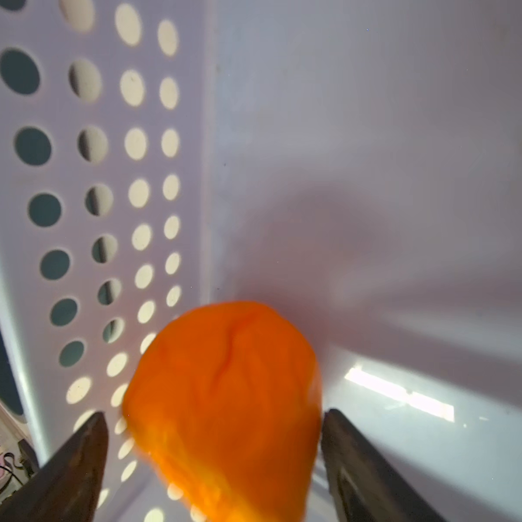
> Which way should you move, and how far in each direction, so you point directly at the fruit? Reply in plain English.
Roughly 0.0 cm right and 2.1 cm up.
